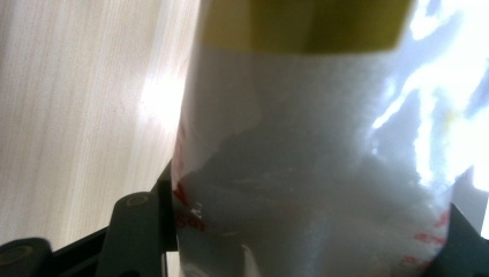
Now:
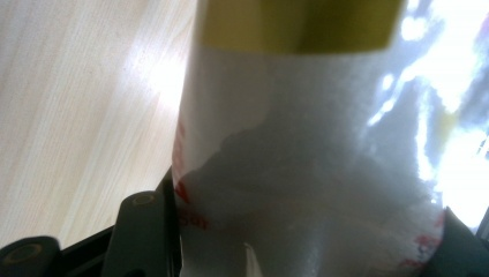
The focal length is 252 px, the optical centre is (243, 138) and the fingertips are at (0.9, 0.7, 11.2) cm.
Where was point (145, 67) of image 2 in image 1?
[160, 97]
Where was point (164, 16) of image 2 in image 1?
[169, 47]
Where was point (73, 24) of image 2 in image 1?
[93, 71]
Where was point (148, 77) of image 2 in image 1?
[163, 106]
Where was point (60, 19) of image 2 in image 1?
[82, 68]
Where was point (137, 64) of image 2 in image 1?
[153, 95]
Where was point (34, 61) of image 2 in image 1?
[66, 111]
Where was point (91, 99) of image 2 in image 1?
[118, 136]
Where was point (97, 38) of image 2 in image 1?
[115, 79]
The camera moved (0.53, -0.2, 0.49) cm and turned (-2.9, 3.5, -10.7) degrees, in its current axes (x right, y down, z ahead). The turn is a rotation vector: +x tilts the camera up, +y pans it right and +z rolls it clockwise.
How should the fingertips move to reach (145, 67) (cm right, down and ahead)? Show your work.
Same point in image 1: (160, 97)
Lens distortion: small
Without the rotation = (160, 97) rotated by (2.9, -3.5, 10.7) degrees = (152, 66)
Parallax in x = 152 - 145 = 7 px, too small to triangulate
Depth ≈ 23.9 cm
Right of the camera = (x - centre x) * depth / focal length = (145 - 243) * 23.9 / 252 = -9.3 cm
Down from the camera = (y - centre y) * depth / focal length = (67 - 138) * 23.9 / 252 = -6.7 cm
Offset = (right, down, depth) - fingertips = (-9.3, -6.7, 23.9) - (0.9, 0.7, 11.2) = (-10.2, -7.4, 12.7) cm
Is that point where the fingertips would close? no
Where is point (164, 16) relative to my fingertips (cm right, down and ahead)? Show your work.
Same point in image 1: (169, 47)
Lens distortion: small
Without the rotation = (169, 47) rotated by (2.9, -3.5, 10.7) degrees = (171, 16)
Parallax in x = 171 - 164 = 7 px, too small to triangulate
Depth ≈ 23.8 cm
Right of the camera ≈ -7.6 cm
Down from the camera ≈ -11.6 cm
Offset = (right, down, depth) - fingertips = (-7.6, -11.6, 23.8) - (0.9, 0.7, 11.2) = (-8.5, -12.3, 12.6) cm
Is that point where the fingertips would close? no
